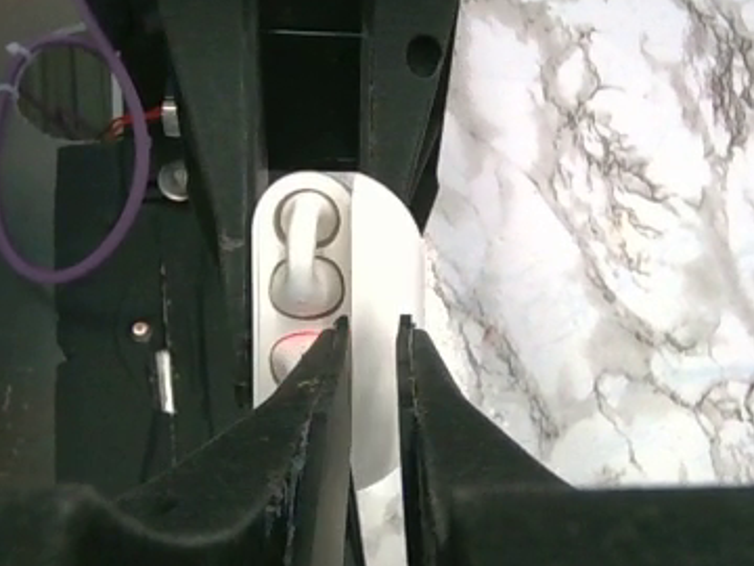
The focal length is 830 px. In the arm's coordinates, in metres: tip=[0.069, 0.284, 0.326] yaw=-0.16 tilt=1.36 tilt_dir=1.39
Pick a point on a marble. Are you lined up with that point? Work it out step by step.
Marble: pixel (692, 284)
Where the gripper would land, going straight down: (347, 558)
Offset right in the picture ≈ 0.211 m
Offset up in the picture ≈ 0.161 m
Picture right, in the arm's axes = (cos(yaw), sin(yaw)) = (cos(-0.16), sin(-0.16)) = (0.987, -0.159)
Picture up, in the arm's axes = (-sin(yaw), cos(yaw)) = (0.159, 0.987)
Move = offset right × picture right + offset up × picture up = 0.211 × (0.987, -0.159) + 0.161 × (0.159, 0.987) = (0.234, 0.125) m
Goal = tip + move = (0.069, 0.284) + (0.234, 0.125) = (0.303, 0.409) m
Distance to move = √(0.234² + 0.125²) = 0.265 m
Lined up (within 0.02 m)? 0.265 ≥ 0.02, so no
